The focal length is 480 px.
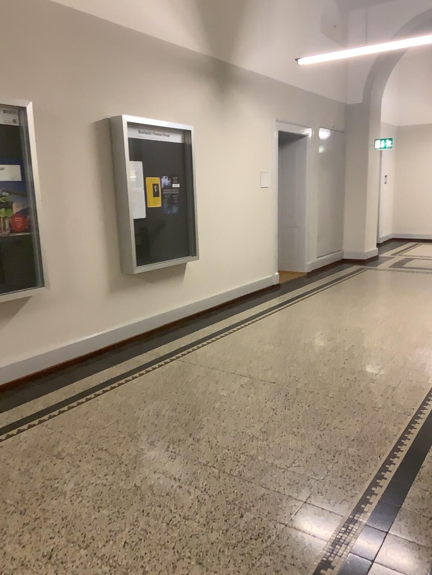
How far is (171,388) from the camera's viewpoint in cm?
370

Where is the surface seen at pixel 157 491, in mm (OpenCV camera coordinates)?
(-291, 1069, 2428)

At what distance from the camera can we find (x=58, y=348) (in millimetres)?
4133

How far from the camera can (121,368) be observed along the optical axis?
4.14 m

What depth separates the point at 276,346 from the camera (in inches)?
182

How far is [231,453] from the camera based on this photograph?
277cm

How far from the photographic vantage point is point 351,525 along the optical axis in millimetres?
2141

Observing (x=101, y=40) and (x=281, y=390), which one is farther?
(x=101, y=40)

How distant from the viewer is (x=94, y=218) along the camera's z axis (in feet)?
14.6

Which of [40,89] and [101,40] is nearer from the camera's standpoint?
[40,89]

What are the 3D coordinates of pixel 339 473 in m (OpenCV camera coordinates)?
(0.66, 1.02, 2.53)

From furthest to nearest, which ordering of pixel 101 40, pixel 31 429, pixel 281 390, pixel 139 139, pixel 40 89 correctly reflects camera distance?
1. pixel 139 139
2. pixel 101 40
3. pixel 40 89
4. pixel 281 390
5. pixel 31 429

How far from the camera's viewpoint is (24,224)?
375cm

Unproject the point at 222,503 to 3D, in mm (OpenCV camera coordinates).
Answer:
(37, 1082, 2332)

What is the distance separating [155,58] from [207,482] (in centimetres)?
416

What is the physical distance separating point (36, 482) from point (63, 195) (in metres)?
2.44

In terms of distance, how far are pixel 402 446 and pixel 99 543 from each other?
5.66ft

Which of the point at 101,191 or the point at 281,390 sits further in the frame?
the point at 101,191

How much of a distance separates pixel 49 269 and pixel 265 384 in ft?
6.66

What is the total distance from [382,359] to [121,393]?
7.40 feet

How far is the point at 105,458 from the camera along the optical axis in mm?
2744

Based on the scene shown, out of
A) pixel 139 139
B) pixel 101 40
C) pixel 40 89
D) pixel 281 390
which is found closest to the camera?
pixel 281 390

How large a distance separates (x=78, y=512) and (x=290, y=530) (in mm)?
995
